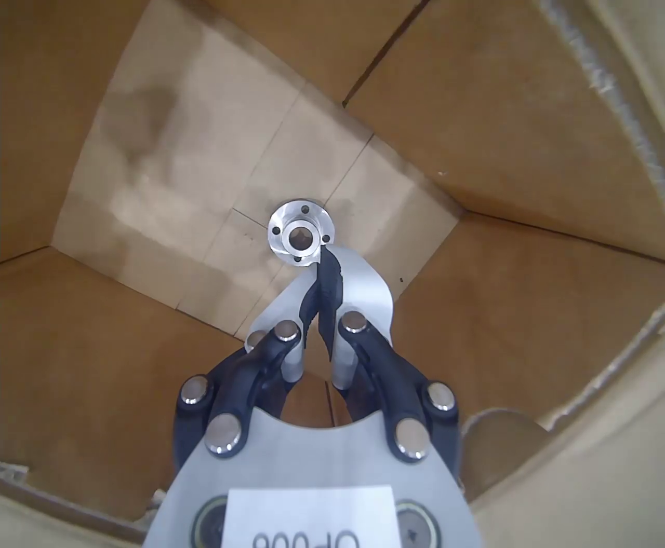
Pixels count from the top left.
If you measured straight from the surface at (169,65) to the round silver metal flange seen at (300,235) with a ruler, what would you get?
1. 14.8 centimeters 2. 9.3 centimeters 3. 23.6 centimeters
1. 14.8 centimeters
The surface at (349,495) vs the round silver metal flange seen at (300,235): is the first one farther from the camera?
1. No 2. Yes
1. No
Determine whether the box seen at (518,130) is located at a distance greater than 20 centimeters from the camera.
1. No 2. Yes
1. No
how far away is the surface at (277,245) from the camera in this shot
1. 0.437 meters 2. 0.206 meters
2. 0.206 meters
